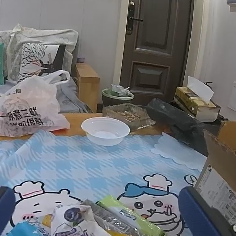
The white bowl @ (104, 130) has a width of 136 millimeters.
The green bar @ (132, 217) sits 311 millimeters from the camera.
